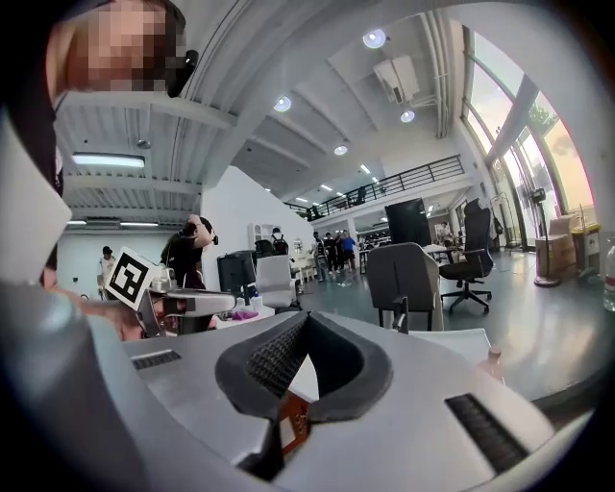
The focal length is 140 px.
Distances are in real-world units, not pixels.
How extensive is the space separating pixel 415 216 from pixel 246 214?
11.765 feet

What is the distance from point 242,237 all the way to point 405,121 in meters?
6.284

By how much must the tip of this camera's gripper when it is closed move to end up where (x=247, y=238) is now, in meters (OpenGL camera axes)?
(-1.520, 0.091, -3.278)

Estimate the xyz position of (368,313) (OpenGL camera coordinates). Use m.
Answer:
(0.754, -0.944, -1.669)

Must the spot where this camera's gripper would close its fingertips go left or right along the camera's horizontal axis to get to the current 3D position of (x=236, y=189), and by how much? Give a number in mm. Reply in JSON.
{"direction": "left", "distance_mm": 1921}

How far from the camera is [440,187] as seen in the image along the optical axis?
3.811 m

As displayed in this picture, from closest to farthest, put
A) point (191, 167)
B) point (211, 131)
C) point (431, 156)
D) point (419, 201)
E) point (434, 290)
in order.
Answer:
point (434, 290)
point (419, 201)
point (211, 131)
point (191, 167)
point (431, 156)

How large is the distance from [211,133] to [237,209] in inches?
81.36

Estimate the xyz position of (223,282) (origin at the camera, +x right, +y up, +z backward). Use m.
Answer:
(-1.426, -0.690, -2.139)

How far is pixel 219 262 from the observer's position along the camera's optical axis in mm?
2243

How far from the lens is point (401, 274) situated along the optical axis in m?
0.733

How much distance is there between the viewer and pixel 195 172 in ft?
7.017

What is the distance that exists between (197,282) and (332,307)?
1854 mm

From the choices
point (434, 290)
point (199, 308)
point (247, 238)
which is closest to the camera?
point (199, 308)

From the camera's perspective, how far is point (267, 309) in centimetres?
99.3

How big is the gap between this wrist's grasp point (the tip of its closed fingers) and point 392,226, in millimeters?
1499

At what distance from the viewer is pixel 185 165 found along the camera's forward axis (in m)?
1.891

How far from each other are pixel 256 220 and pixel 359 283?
10.305 ft

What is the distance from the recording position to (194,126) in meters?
1.272

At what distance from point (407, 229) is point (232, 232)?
3.271 m

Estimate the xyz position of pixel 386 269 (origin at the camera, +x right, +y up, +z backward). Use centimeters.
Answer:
(45.6, -17.4, -79.2)

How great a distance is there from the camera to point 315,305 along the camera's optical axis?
7.685 ft

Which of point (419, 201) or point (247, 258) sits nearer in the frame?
point (419, 201)

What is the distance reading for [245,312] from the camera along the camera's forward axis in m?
0.854

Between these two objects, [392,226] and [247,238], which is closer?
[392,226]

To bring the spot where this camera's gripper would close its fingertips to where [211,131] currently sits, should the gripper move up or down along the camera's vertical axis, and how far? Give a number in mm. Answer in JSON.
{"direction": "up", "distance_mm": 1522}
